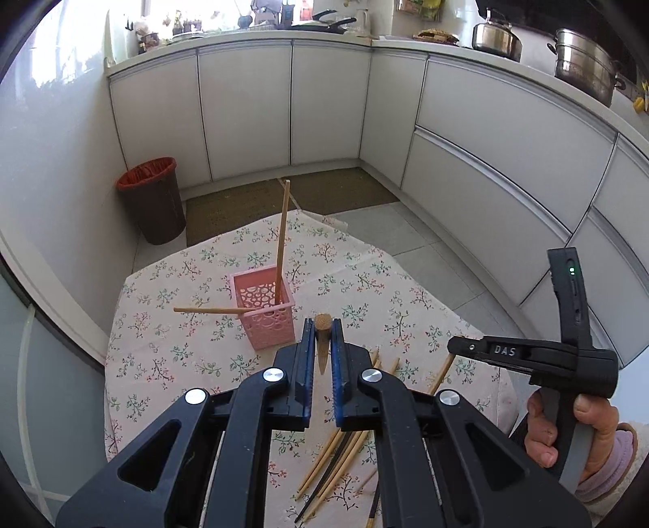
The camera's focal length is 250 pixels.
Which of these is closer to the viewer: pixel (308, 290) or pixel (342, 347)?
pixel (342, 347)
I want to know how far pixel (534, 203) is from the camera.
515 millimetres
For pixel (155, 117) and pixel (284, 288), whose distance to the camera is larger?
pixel (155, 117)
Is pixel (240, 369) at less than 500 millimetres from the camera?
yep
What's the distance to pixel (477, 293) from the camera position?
797 millimetres
